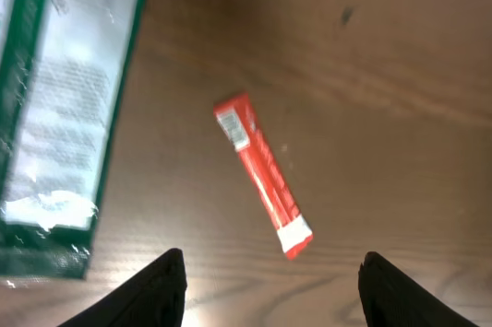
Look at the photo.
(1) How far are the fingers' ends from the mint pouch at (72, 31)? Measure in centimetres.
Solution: It's 21.6 centimetres.
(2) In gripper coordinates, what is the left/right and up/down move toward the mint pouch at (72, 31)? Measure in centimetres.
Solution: You'd move 13.9 centimetres left and 6.3 centimetres up.
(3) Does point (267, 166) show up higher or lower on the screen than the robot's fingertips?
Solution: In the picture, point (267, 166) appears higher than the robot's fingertips.
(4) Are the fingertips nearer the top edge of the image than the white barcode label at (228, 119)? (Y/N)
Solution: N.
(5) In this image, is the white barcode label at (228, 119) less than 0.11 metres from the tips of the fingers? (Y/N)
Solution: N
